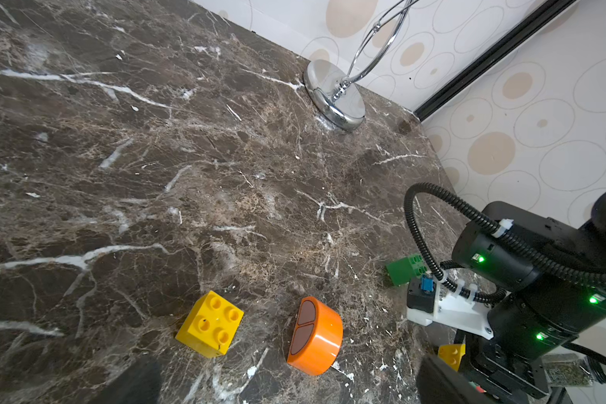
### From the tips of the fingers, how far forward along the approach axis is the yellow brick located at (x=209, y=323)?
72 millimeters

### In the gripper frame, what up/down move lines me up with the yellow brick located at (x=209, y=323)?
53 millimeters down

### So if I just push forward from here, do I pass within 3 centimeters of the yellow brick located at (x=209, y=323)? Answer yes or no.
no

